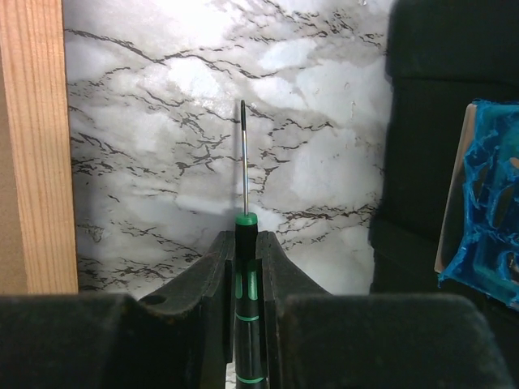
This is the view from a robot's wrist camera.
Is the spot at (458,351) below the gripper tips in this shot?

Yes.

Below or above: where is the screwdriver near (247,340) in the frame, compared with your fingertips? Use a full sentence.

In the frame, the screwdriver near (247,340) is below the fingertips.

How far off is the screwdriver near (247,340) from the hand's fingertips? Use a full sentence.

The straight-line distance between the gripper tips and the screwdriver near (247,340) is 4.7 cm.

